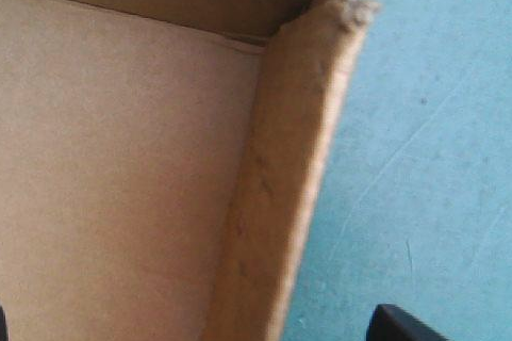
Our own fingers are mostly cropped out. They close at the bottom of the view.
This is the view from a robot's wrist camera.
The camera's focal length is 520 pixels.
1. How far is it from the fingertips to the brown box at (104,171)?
0.097 m
